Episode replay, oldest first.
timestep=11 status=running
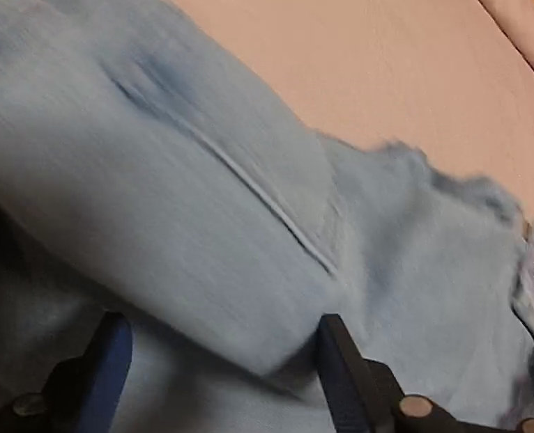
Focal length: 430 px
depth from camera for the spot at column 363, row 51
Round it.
About 30 centimeters
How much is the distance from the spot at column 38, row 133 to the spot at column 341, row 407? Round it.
About 10 centimeters
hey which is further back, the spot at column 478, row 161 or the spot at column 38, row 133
The spot at column 478, row 161
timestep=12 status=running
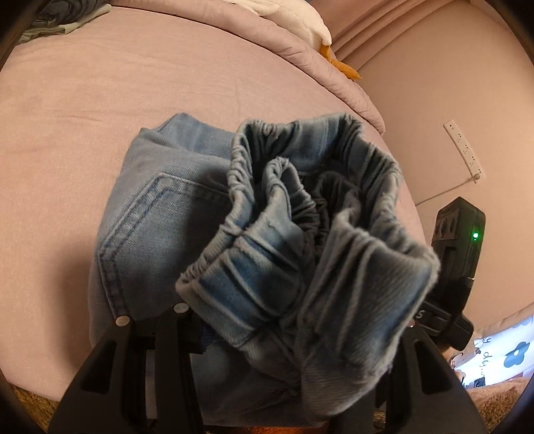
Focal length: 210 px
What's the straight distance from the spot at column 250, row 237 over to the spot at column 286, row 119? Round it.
About 28 centimeters
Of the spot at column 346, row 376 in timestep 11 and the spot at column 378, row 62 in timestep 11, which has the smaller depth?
The spot at column 346, row 376 in timestep 11
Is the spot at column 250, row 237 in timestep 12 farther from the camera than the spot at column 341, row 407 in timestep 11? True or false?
False
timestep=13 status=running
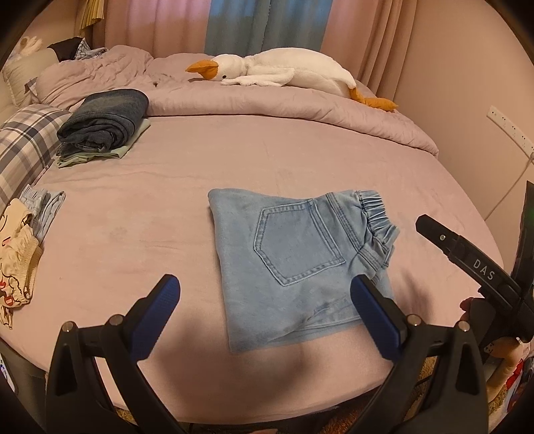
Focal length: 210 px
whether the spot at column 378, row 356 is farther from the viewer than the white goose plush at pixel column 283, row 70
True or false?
False
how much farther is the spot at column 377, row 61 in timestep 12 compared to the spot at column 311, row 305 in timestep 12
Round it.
About 101 centimeters
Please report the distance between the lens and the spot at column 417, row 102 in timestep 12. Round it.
About 93 centimeters
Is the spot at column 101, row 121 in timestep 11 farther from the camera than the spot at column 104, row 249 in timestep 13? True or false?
False
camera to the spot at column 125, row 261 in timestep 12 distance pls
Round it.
About 9 centimeters
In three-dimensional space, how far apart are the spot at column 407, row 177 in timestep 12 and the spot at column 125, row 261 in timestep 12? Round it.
About 136 centimeters
